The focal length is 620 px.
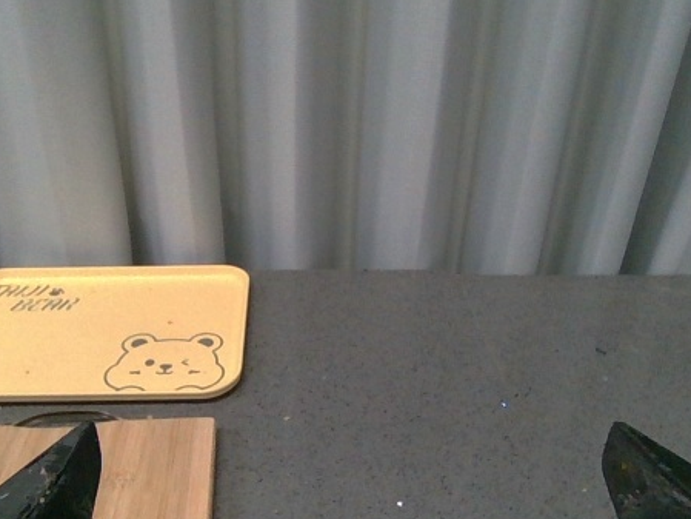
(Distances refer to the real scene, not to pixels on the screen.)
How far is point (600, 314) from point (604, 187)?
0.479 feet

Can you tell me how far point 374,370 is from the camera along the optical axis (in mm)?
557

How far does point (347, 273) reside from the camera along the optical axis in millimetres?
740

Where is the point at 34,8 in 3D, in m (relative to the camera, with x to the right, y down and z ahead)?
(-0.292, -0.236, 0.564)

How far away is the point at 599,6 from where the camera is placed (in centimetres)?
64.5

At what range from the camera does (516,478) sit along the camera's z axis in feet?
1.469

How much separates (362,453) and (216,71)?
16.73 inches

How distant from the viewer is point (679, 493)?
0.084m

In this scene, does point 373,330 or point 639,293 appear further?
point 639,293

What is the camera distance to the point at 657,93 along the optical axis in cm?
65.9

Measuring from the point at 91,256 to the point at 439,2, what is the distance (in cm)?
46.2

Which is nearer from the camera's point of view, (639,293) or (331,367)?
(331,367)

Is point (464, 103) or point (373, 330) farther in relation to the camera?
point (464, 103)

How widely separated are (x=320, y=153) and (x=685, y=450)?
44.4 centimetres

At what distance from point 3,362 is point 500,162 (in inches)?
21.94

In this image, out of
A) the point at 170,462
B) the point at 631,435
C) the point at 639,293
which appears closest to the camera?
the point at 631,435

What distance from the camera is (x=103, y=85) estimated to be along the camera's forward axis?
62.9 centimetres

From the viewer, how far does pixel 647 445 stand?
9.4 centimetres

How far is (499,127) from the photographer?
694 mm

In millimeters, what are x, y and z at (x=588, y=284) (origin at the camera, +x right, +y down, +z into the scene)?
(279, 29, 733)

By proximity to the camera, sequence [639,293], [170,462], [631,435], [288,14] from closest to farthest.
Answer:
[631,435] → [170,462] → [288,14] → [639,293]

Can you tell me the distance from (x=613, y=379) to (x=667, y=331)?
121 mm

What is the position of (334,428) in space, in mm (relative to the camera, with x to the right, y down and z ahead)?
(-9, 135, 484)
